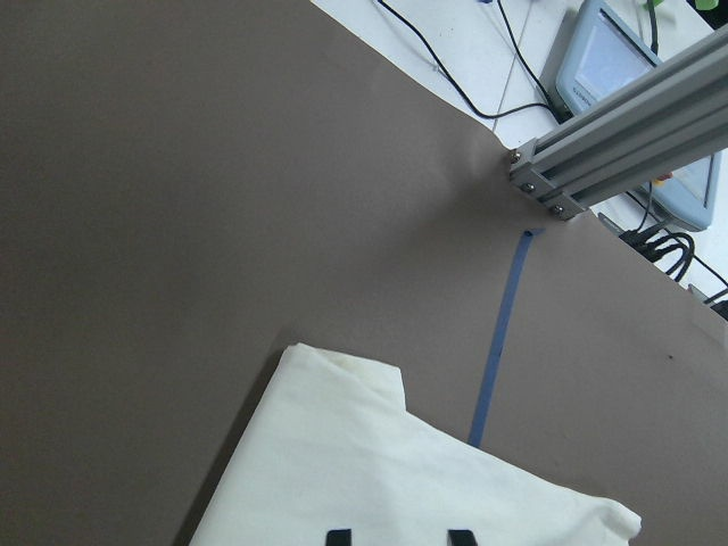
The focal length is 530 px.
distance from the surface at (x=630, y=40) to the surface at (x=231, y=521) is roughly 77.8 cm
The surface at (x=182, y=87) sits 30.0 cm from the camera.
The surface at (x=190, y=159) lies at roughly 29.1 cm from the camera.
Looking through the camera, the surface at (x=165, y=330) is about 26.1 cm away.
